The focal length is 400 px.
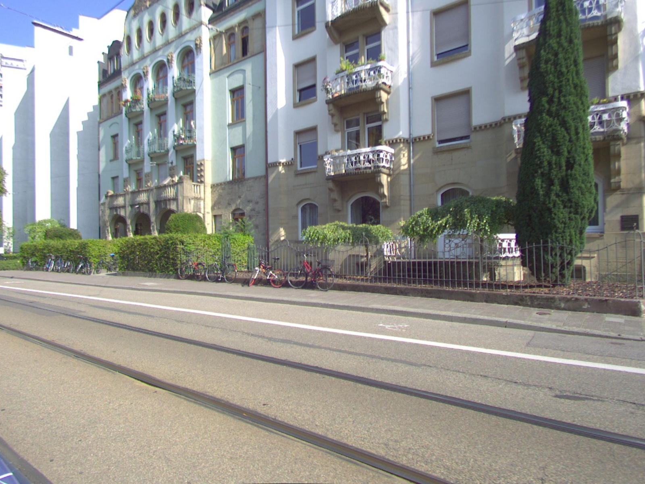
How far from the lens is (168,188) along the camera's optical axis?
24.1 meters

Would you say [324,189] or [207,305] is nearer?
[207,305]

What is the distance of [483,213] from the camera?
10.7 m

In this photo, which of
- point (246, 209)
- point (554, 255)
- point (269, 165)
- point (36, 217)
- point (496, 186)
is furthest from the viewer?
point (36, 217)

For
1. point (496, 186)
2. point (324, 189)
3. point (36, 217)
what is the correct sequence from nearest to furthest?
point (496, 186)
point (324, 189)
point (36, 217)

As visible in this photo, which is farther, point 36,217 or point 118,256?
point 36,217

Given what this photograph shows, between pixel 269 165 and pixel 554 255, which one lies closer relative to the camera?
pixel 554 255

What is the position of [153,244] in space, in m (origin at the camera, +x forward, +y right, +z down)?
(18.27, -7.92, 0.11)

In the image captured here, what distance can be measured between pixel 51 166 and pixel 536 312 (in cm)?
4935

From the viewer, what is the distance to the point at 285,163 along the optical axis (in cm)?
2146

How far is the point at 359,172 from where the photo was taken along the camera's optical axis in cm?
1730

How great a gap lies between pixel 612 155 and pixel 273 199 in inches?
568

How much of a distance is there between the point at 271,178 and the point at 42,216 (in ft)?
114

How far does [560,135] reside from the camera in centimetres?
960

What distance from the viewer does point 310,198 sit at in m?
20.6

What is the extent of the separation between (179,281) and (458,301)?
37.9ft

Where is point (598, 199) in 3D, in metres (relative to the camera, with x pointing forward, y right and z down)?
(9.71, 6.27, -0.93)

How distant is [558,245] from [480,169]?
284 inches

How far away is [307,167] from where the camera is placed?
2491cm

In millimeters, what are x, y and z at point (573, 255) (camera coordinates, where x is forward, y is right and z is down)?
(9725, 5727, 299)

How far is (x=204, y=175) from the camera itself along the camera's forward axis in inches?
969

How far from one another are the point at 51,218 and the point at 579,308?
49.1 m

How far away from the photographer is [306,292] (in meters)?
12.7
